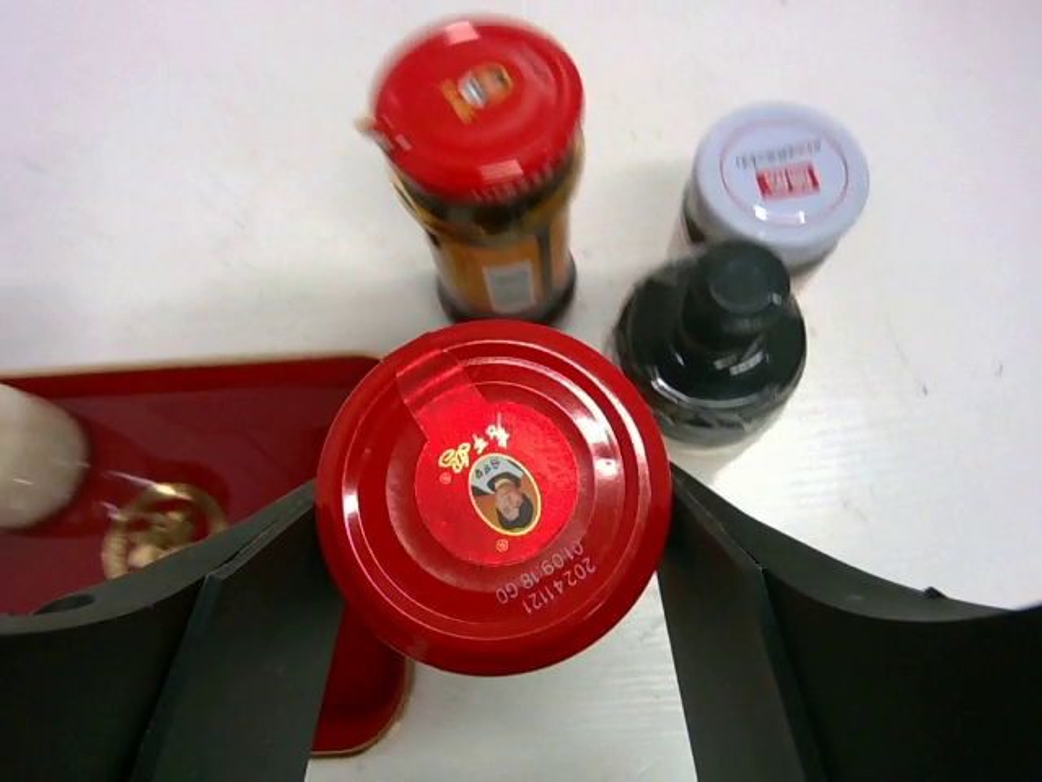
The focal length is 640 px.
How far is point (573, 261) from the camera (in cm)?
30.3
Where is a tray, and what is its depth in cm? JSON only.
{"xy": [197, 447], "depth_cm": 30.2}
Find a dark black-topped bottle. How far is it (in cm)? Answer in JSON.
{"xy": [710, 333], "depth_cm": 17.2}
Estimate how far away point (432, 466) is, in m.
0.11
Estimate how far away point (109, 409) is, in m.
0.31
